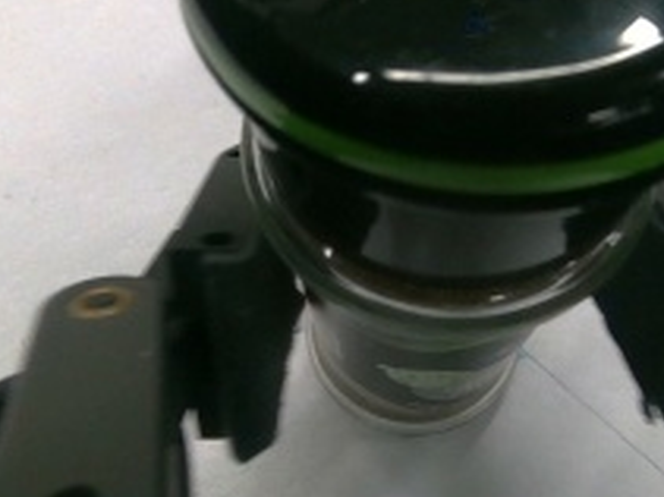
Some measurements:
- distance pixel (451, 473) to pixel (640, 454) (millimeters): 37
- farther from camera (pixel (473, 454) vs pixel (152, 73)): pixel (152, 73)
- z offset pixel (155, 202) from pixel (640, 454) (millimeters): 30
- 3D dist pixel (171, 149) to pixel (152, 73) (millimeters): 22
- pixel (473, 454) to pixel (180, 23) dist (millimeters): 125
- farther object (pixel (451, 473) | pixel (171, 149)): pixel (171, 149)
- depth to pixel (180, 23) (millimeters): 176
